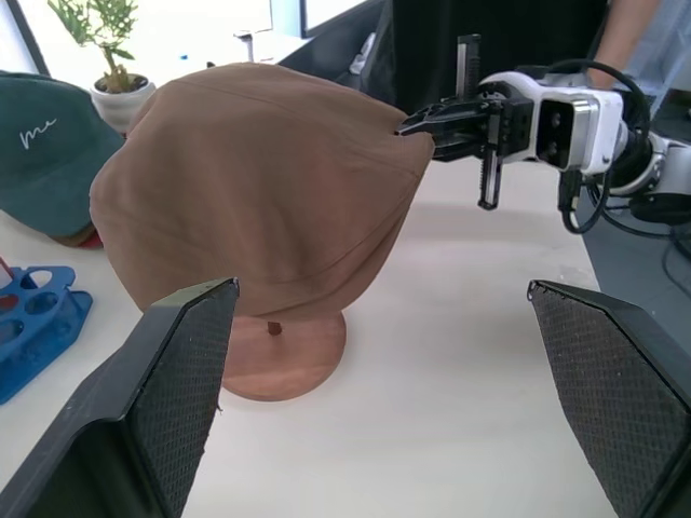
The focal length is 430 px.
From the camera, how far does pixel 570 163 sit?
0.30 m

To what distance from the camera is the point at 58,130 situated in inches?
19.93

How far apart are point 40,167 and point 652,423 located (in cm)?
61.1

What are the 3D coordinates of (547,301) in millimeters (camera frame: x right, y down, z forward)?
(43, 9, 90)

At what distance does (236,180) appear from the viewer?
0.792ft

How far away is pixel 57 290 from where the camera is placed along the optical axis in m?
0.41

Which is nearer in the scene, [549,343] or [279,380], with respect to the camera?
[549,343]

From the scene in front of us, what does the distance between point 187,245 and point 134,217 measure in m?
0.03

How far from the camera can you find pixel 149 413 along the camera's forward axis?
62 mm

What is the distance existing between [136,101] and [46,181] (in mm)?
250

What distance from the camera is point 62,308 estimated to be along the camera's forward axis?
1.332 ft

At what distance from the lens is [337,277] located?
0.25 m

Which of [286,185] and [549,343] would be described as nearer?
[549,343]

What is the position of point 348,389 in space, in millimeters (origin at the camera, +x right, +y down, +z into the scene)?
(3, 119, 392)

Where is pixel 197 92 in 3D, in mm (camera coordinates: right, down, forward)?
(-89, -101, 253)

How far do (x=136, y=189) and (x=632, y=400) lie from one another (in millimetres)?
250

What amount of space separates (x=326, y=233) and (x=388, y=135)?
0.08 m

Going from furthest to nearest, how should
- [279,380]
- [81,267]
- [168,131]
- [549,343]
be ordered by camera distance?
1. [81,267]
2. [279,380]
3. [168,131]
4. [549,343]

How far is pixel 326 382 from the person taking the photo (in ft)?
1.30

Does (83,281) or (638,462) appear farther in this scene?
(83,281)

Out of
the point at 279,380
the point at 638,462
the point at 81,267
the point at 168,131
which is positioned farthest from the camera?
the point at 81,267

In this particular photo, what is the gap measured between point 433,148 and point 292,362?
23.5 cm

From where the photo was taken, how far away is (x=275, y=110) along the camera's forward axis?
243 mm
